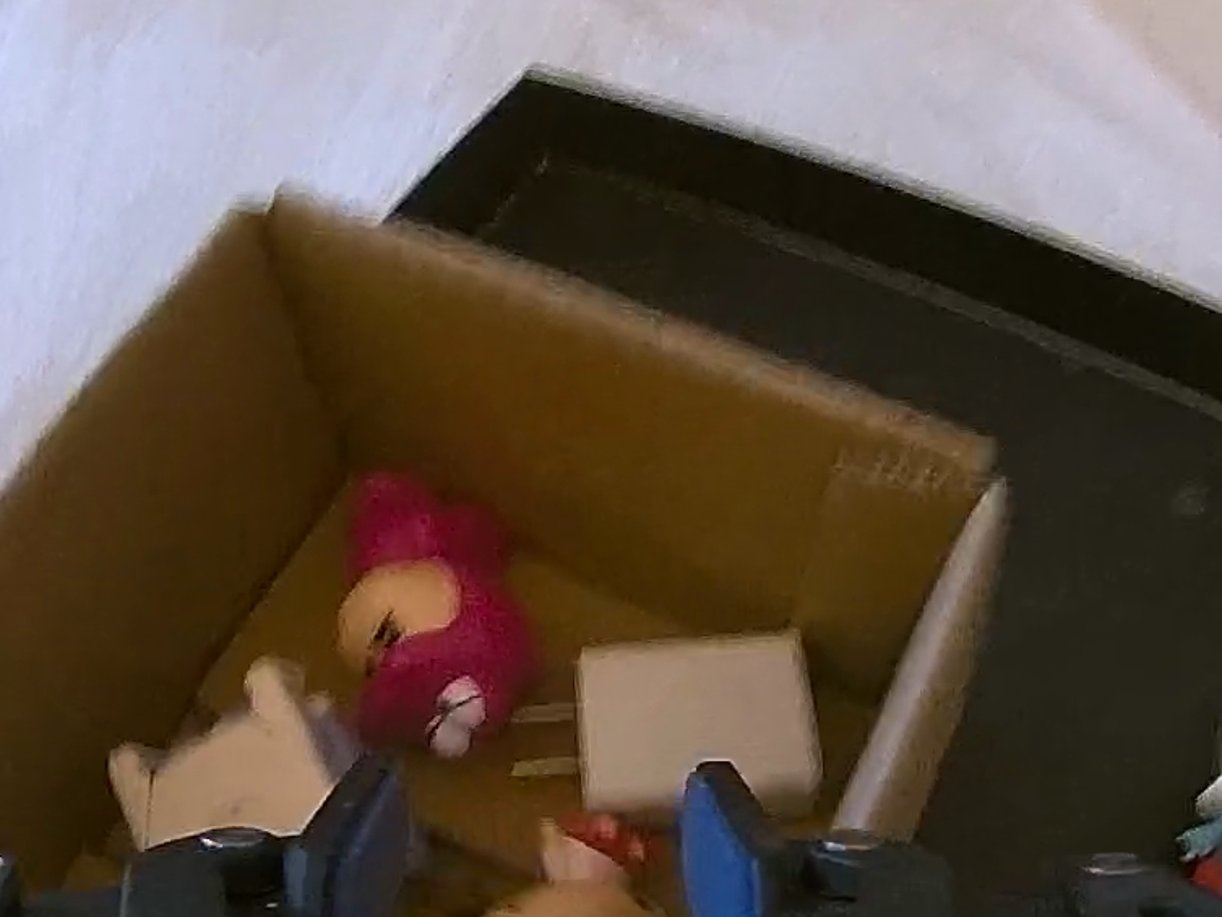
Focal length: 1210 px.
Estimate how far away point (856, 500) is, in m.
0.20
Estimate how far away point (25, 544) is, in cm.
20.1
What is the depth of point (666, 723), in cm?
23.1
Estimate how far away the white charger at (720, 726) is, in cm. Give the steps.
True size ≈ 4.6 cm
Edges: (577, 736), (814, 721)
Size in pixels = sqrt((814 - 577)^2 + (736 - 721)^2) = 237 px
Depth = focal length * true size / size in pixels = 1210 * 4.6 / 237 = 23.5 cm
